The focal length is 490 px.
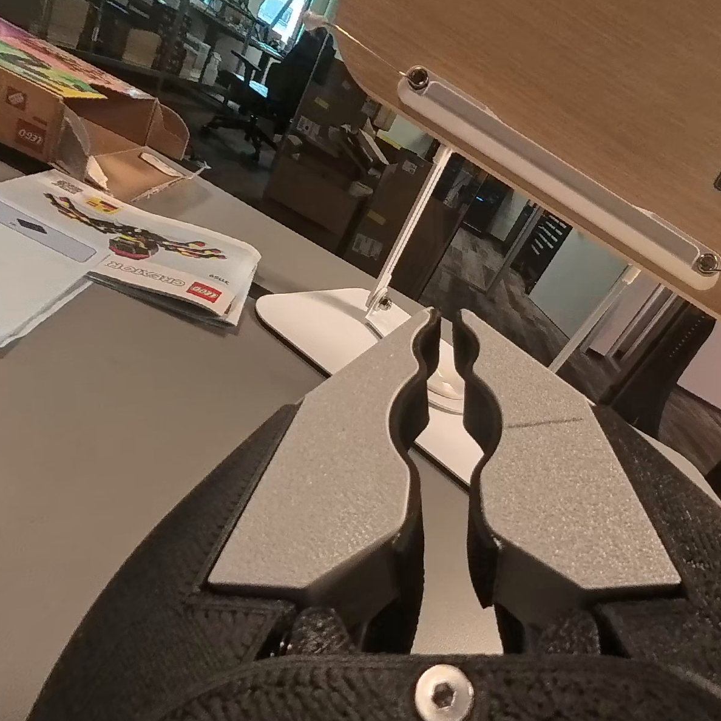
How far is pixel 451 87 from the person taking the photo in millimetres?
264

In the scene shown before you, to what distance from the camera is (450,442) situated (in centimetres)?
29.3

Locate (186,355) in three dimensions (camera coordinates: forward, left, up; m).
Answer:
(0.260, 0.082, 0.003)

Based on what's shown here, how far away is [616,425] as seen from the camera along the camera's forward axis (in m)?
0.084

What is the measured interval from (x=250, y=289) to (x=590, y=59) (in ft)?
0.840

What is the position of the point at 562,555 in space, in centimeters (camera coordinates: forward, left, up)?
(6.4, -2.8, -2.7)

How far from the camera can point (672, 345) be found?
2356mm

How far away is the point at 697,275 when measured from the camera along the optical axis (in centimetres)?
24.2

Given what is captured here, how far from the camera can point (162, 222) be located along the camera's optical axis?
0.355m

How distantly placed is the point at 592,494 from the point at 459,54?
0.292 m

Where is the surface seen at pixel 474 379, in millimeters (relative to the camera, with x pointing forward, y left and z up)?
(102, -25, -4)

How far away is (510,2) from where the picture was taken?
0.896 feet

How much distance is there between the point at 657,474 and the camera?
7.3 cm

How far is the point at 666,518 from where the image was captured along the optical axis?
66mm

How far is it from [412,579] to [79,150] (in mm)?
319

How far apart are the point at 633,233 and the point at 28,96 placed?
1.205ft

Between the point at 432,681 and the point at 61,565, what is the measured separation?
0.139 metres
